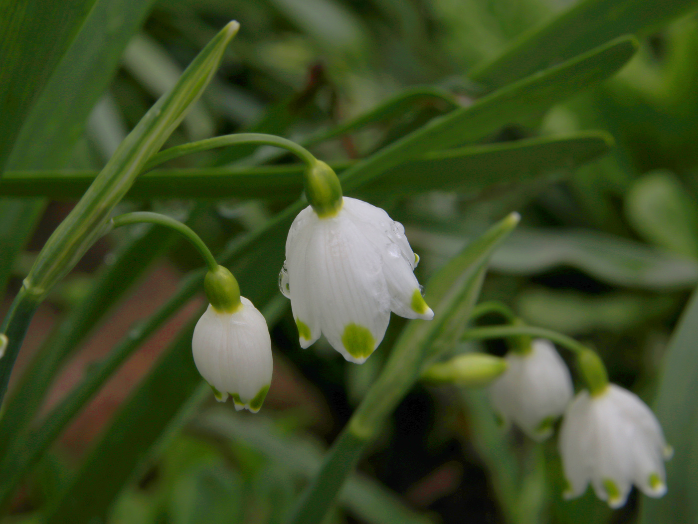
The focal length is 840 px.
depth from camera for the snowdrop flower at pixel x=347, y=270
Answer in cm. No need to be exact.
10
How far does the camera sit from the surface at x=298, y=235, in cm? No need to be exact.
10
Depth reading at the pale green bud sheath at pixel x=123, y=170, in cm? No need to be exact.
10
Depth of the curved stem at pixel x=231, y=142 from the viewer, in cm? No need to be exact.
10
Camera distance of the surface at x=76, y=240, in cm? No need to be exact.
10
Which is at less depth: the surface at x=269, y=264 or the surface at x=177, y=99?
surface at x=177, y=99
Tell me how far it is between the surface at x=298, y=235 and the pale green bud sheath at pixel x=123, y=170. Answer in cm. No need to be exact.
2
